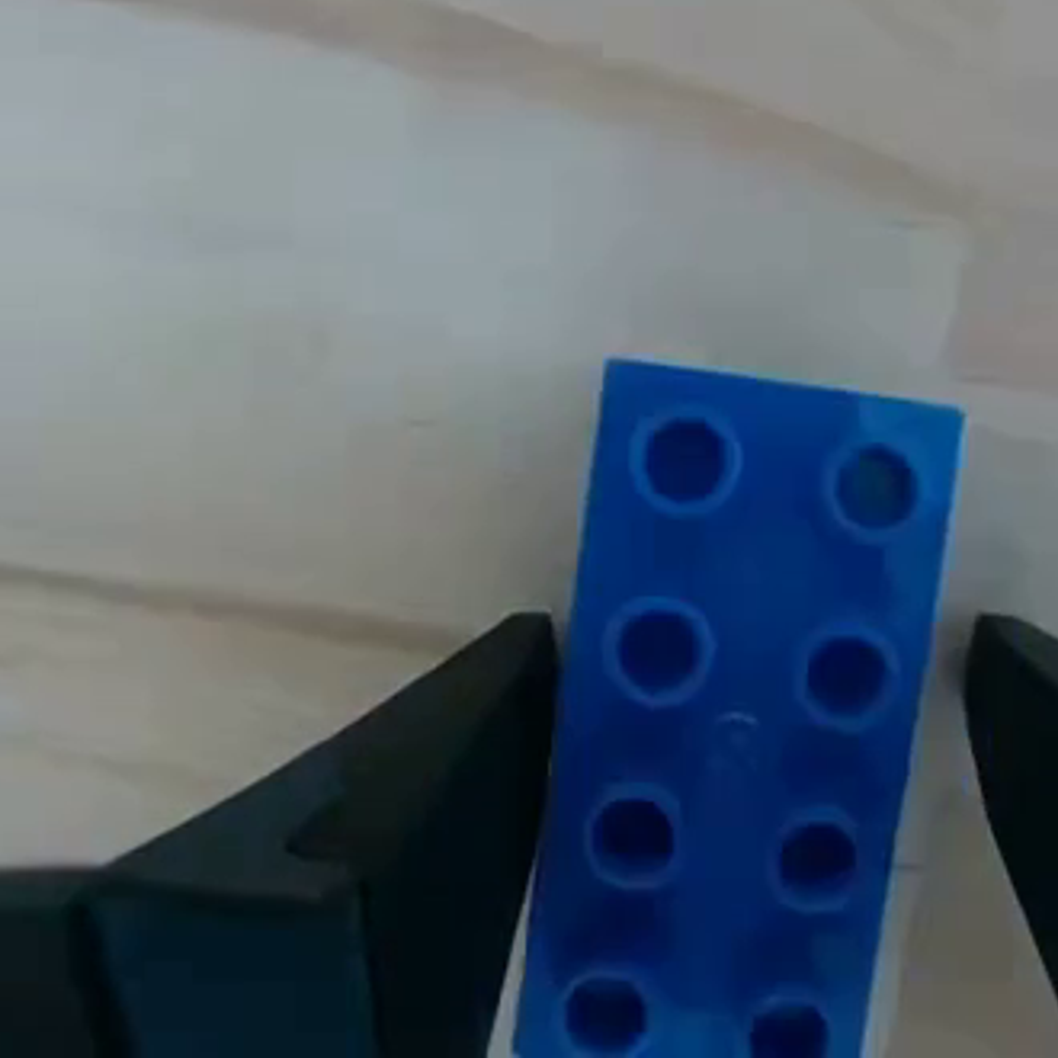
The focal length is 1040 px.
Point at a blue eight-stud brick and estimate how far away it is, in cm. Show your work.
Location: (751, 710)
Edges: (559, 705), (911, 755)
Apparent size = √((911 − 559)² + (755 − 705)²) = 356 px
True size ≈ 3.1 cm
Depth = focal length × true size ÷ apparent size = 1040 × 3.1 ÷ 356 = 9.1 cm
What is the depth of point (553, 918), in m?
0.09
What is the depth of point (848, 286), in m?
0.11
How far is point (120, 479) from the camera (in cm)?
10.8
